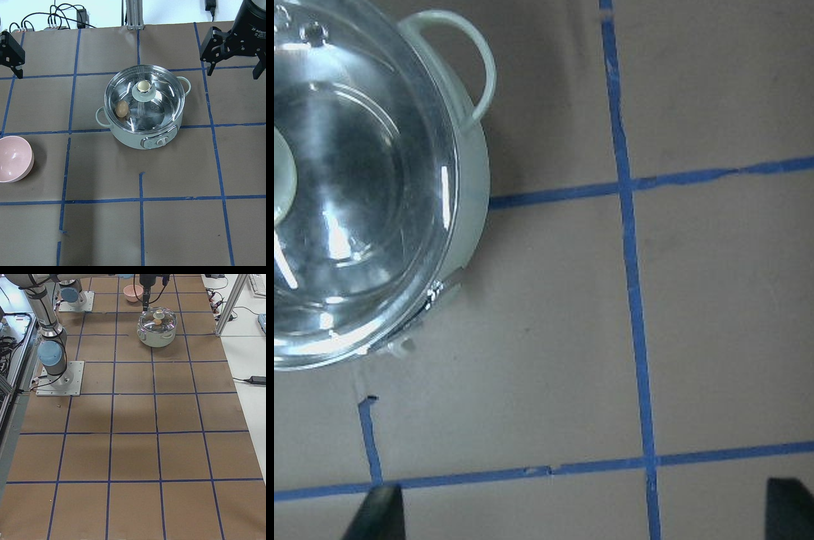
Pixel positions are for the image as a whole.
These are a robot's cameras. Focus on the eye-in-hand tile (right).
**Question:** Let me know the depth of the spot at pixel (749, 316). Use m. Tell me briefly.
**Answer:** Maybe 0.49 meters.

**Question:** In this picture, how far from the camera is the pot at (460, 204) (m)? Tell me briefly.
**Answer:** Depth: 0.36 meters.

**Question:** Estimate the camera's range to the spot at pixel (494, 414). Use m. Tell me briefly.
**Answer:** The camera is 0.52 meters from the spot at pixel (494, 414).

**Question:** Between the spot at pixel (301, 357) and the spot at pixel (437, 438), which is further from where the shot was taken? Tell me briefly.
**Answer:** The spot at pixel (437, 438) lies farther out.

